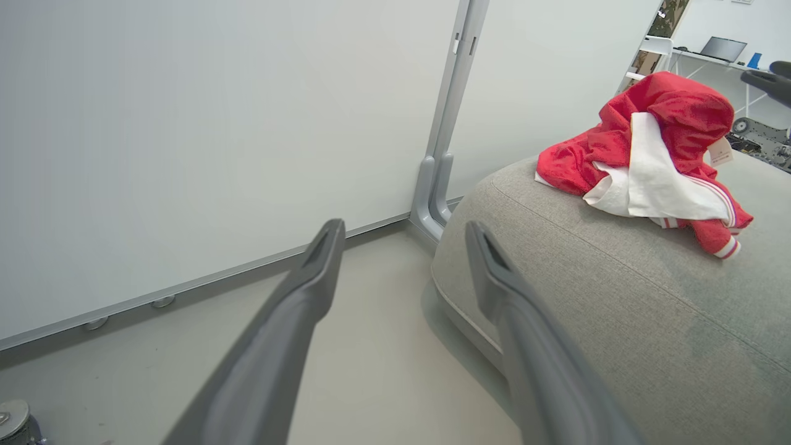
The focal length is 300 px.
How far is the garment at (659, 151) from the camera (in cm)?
35.3
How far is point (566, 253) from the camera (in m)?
0.372
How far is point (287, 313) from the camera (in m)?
0.069
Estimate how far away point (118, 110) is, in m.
0.341
